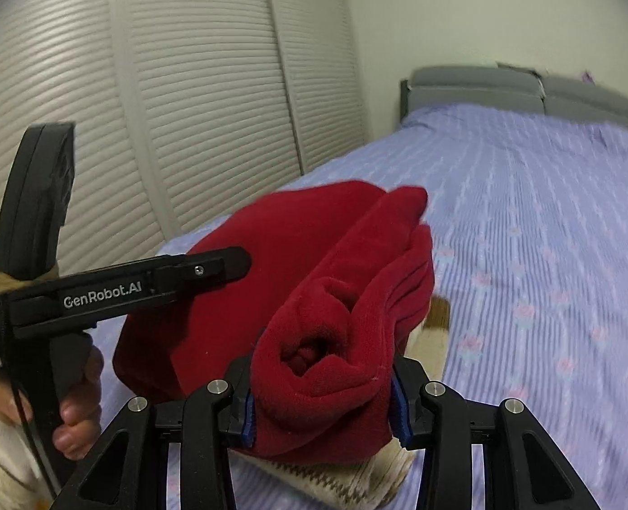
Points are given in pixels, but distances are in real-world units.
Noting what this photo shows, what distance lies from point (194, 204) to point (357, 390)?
1.094 m

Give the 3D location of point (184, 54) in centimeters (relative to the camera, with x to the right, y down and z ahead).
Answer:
(-52.1, -79.2, 80.3)

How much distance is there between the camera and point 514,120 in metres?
0.979

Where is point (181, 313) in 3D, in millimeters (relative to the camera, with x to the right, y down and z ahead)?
(-73, 32, 139)

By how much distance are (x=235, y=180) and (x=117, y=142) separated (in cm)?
57.3

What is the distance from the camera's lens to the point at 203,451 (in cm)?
4.8

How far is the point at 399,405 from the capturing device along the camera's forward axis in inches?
2.70

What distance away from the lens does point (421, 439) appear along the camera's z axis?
0.058 metres

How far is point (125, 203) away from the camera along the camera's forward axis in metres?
0.772

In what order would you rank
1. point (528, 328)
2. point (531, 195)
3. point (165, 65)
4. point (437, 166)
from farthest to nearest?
point (165, 65)
point (437, 166)
point (531, 195)
point (528, 328)

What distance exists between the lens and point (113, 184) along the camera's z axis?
71.8 cm

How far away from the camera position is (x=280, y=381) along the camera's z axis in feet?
0.235

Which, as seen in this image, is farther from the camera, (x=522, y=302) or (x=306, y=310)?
(x=522, y=302)

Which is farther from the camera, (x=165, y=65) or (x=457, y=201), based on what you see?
(x=165, y=65)

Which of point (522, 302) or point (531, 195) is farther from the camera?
point (531, 195)

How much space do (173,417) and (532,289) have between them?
31.2 cm

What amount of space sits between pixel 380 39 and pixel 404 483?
2.313 metres

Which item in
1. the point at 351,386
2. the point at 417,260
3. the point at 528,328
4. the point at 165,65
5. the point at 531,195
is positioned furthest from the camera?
the point at 165,65

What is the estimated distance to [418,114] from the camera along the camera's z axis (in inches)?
54.13

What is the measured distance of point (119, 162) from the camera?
718mm

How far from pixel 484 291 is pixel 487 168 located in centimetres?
45.6

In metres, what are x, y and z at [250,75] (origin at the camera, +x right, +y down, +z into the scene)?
(-0.309, -0.855, 1.108)

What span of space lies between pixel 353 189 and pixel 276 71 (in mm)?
1414
